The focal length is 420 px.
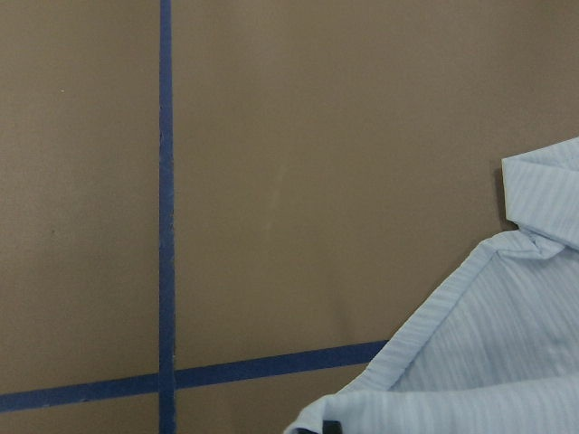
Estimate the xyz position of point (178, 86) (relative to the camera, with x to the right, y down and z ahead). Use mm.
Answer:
(-82, -98, 310)

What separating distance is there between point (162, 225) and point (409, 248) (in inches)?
5.96

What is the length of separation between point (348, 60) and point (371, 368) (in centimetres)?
20.4

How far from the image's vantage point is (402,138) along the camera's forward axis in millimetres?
264

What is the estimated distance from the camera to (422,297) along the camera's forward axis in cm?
22.6

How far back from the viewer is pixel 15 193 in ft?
0.967

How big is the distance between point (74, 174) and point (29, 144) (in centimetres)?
5.2

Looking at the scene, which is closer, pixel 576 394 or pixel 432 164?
pixel 576 394

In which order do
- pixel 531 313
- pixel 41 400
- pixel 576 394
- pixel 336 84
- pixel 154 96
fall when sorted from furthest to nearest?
pixel 154 96 → pixel 336 84 → pixel 41 400 → pixel 531 313 → pixel 576 394

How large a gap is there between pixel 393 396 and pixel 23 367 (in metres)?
0.209

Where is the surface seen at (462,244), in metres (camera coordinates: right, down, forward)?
(0.096, 0.014, 0.233)

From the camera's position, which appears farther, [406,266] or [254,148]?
[254,148]

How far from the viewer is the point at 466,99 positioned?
268 millimetres

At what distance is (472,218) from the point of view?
0.238 meters

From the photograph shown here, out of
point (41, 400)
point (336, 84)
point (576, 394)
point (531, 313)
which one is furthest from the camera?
point (336, 84)

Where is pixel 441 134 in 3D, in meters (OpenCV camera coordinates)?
(0.094, -0.053, 0.261)

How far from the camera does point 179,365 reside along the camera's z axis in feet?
0.761

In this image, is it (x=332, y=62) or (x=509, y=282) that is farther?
(x=332, y=62)

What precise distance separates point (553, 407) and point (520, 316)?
4.3cm

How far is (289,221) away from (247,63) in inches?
5.15

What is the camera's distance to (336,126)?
0.275m

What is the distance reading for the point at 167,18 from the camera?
0.340 meters

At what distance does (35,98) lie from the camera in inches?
12.92
